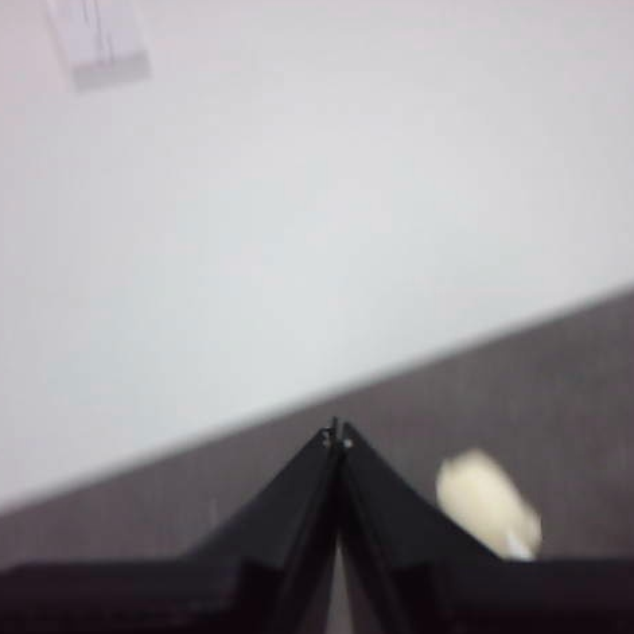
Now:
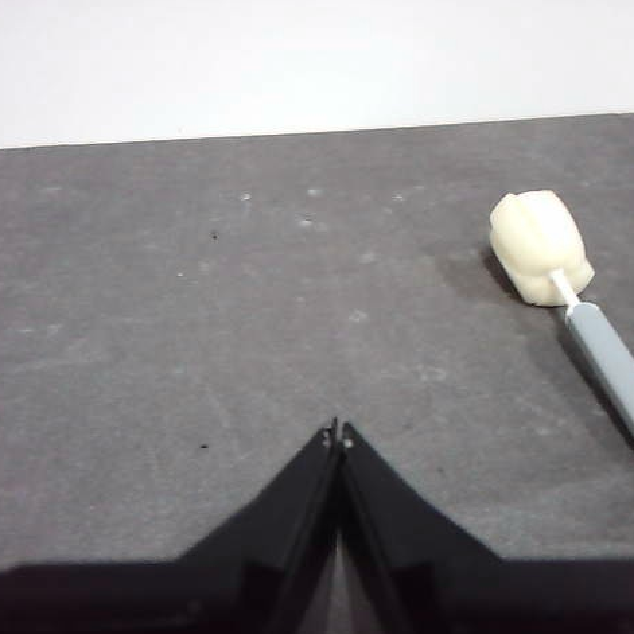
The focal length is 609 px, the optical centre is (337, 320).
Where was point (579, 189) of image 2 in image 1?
[509, 421]
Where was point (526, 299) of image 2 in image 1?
hidden
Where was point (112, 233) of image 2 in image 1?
hidden
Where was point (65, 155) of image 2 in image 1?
[38, 513]
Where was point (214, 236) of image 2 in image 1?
hidden
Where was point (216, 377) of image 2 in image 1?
out of view
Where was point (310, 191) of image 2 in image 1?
hidden
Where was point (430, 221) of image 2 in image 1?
hidden
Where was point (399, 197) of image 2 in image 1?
hidden
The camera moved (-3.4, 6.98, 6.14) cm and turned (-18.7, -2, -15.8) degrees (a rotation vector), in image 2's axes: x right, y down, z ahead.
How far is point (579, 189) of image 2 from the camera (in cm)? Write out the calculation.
Match in image 1: (509, 421)
Lens distortion: small
Without the rotation = (509, 421) rotated by (18.7, 2, 15.8) degrees = (523, 269)
Parallax in y = 269 − 189 = 80 px
Pixels from centre = 269 − 320 = -51 px
Depth = (focal length × move down − pixels from centre × move ahead) ÷ parallax = (609 × 6.98 − (-51) × 6.14) ÷ 80 = (4250.82 − (-313.14)) ÷ 80 = 4563.96 ÷ 80 = 57.0 cm
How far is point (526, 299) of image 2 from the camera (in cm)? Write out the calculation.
Match in image 1: hidden, so can't triangulate
Depth ≈ 40.0 cm
